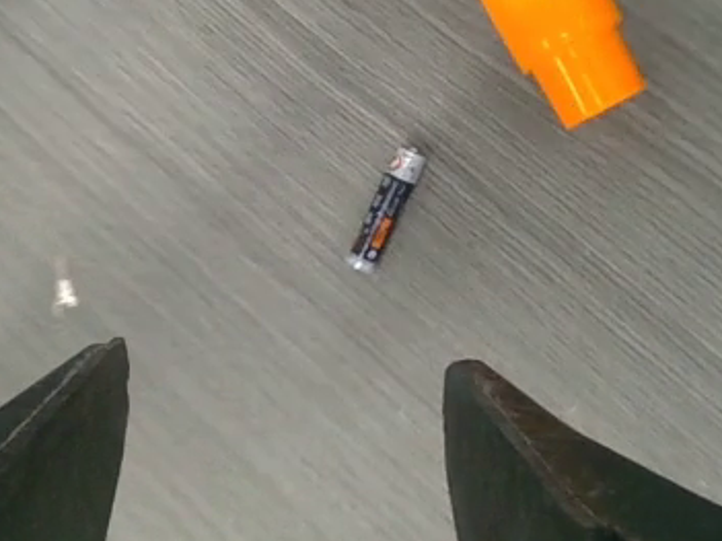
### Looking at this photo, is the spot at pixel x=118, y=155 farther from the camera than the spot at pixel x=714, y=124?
Yes

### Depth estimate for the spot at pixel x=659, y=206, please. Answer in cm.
27.3 cm

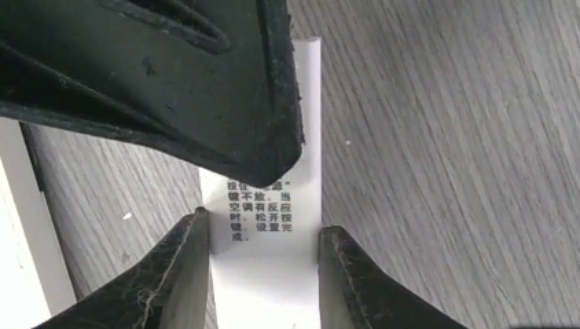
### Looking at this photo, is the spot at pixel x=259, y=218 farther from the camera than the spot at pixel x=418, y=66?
No

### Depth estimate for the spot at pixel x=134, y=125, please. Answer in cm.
10.3 cm

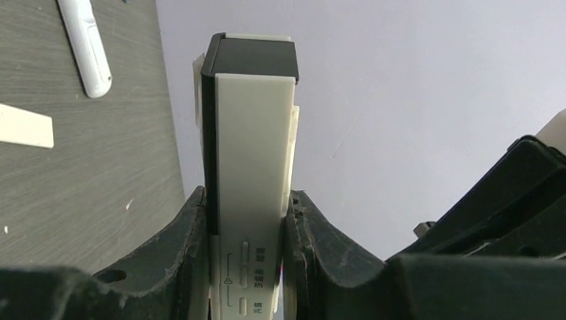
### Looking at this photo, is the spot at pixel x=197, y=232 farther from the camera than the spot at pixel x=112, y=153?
No

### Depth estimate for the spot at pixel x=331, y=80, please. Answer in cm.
82.8 cm

